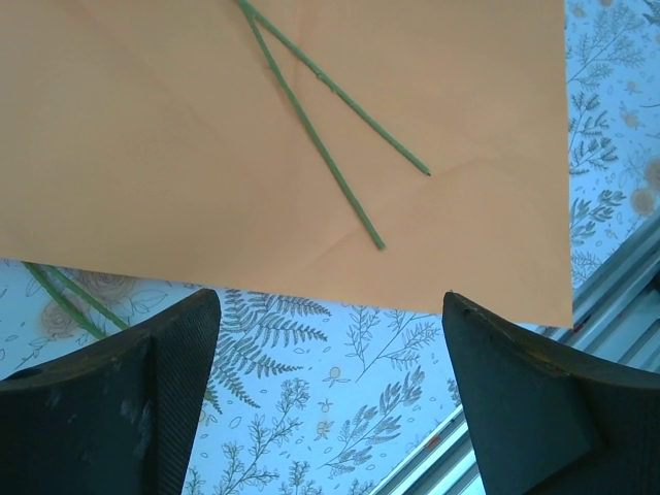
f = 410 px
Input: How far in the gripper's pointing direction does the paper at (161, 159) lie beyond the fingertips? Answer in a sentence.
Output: The approach depth from the fingertips to the paper is about 180 mm.
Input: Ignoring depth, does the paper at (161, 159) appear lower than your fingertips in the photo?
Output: No.
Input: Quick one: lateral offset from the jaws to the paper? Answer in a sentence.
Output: In the left-right direction, the paper is displaced from the claw by 136 mm left.
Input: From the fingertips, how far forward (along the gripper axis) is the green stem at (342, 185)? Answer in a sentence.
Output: Along the tool axis, the green stem at (342, 185) sits beyond the tool tip by 182 mm.
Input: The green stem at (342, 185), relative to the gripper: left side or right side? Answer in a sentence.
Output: From the hand's current position, the green stem at (342, 185) is to the right.
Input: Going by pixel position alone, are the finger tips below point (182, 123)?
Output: Yes.
